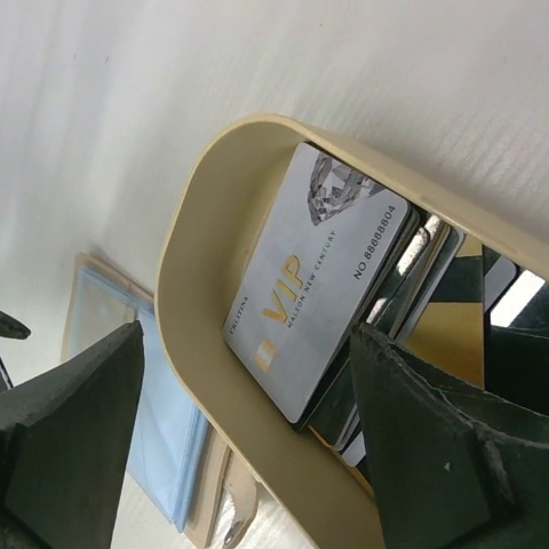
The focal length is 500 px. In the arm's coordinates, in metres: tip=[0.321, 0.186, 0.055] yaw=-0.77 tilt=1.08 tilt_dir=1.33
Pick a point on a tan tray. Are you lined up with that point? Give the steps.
Tan tray: at (240, 168)
Going straight down, the gripper lands at: (300, 323)
Offset right in the picture: about -0.022 m
Offset up in the picture: about 0.055 m
Picture right, in the arm's axes = (cos(yaw), sin(yaw)) = (cos(-0.77), sin(-0.77)) = (0.718, -0.696)
Picture up, in the arm's axes = (-sin(yaw), cos(yaw)) = (0.696, 0.718)
Move = offset right * picture right + offset up * picture up = -0.022 * (0.718, -0.696) + 0.055 * (0.696, 0.718) = (0.022, 0.055) m
Goal = tip + move = (0.321, 0.186) + (0.022, 0.055) = (0.343, 0.241) m
Length of the move = sqrt(0.022^2 + 0.055^2) = 0.059 m
Lined up (within 0.02 m)? 0.059 >= 0.02, so no
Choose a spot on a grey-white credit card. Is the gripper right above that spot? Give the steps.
Grey-white credit card: at (339, 216)
Going straight down, the gripper lands at: (300, 323)
Offset right in the picture: about 0.015 m
Offset up in the picture: about 0.035 m
Picture right, in the arm's axes = (cos(yaw), sin(yaw)) = (cos(-0.77), sin(-0.77)) = (0.718, -0.696)
Picture up, in the arm's axes = (-sin(yaw), cos(yaw)) = (0.696, 0.718)
Move = offset right * picture right + offset up * picture up = 0.015 * (0.718, -0.696) + 0.035 * (0.696, 0.718) = (0.035, 0.015) m
Goal = tip + move = (0.321, 0.186) + (0.035, 0.015) = (0.356, 0.201) m
Length of the move = sqrt(0.035^2 + 0.015^2) = 0.038 m
Lined up (within 0.02 m)? 0.038 >= 0.02, so no
